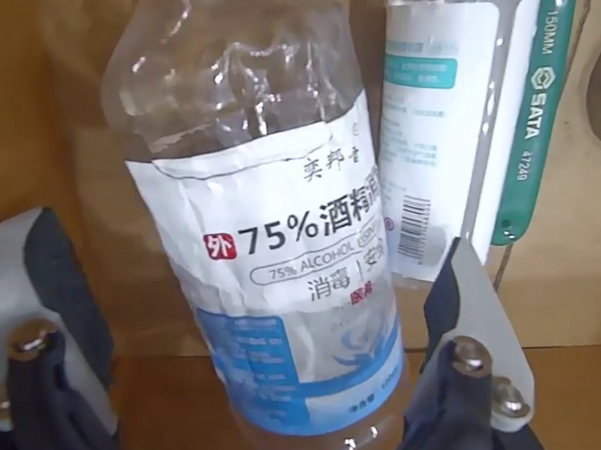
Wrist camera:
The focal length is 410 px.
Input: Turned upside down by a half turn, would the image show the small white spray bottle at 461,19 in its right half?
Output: no
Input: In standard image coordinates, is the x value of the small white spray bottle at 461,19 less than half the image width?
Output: no
